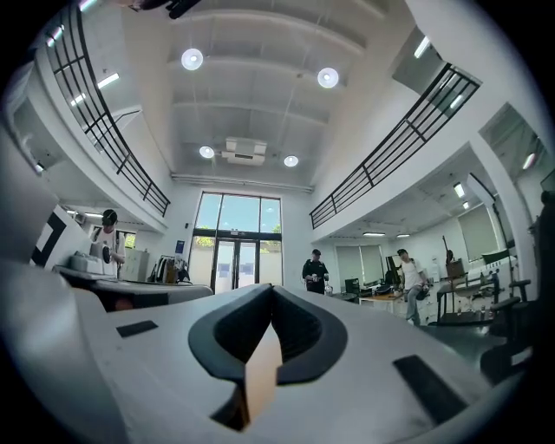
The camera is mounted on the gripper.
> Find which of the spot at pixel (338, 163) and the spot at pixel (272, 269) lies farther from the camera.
I think the spot at pixel (272, 269).
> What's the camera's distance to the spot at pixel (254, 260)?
The spot at pixel (254, 260) sits about 4.25 meters away.
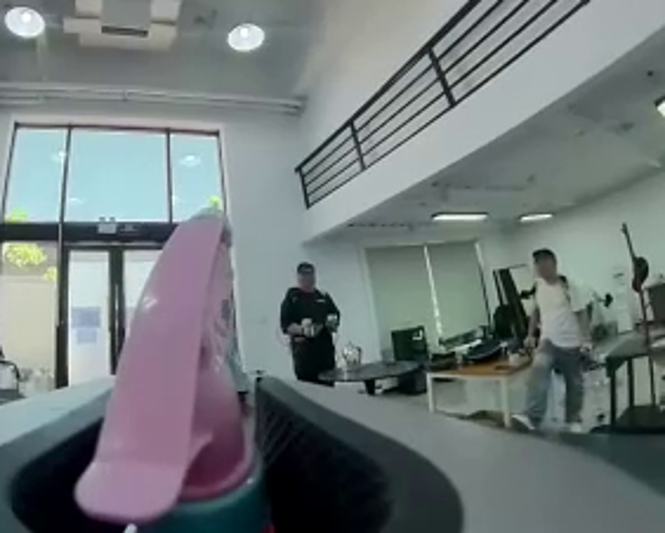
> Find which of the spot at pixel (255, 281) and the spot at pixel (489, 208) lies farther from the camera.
I think the spot at pixel (489, 208).
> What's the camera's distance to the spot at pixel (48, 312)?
The spot at pixel (48, 312) sits about 3.51 meters away.
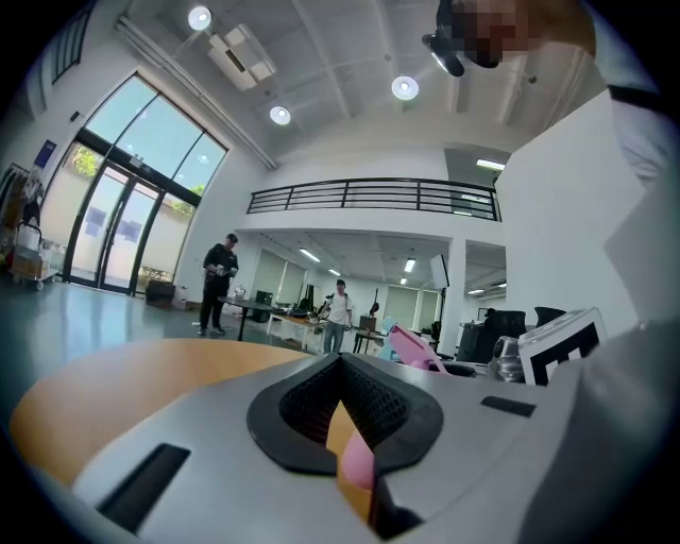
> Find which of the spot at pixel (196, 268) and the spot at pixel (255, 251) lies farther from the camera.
I think the spot at pixel (255, 251).
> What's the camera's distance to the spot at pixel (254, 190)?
The spot at pixel (254, 190) sits about 3.89 meters away.
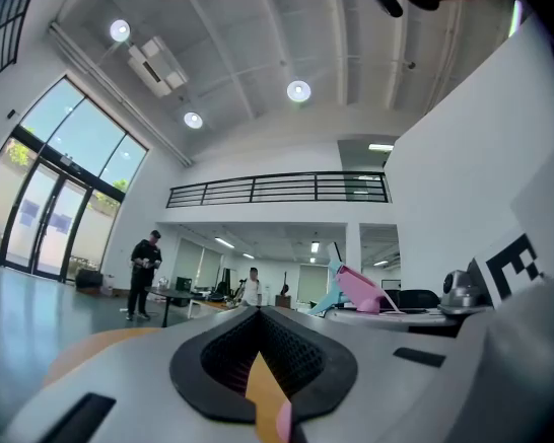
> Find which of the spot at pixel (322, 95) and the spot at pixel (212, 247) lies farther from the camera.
I think the spot at pixel (212, 247).
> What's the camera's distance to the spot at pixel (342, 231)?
The spot at pixel (342, 231) sits about 3.38 meters away.
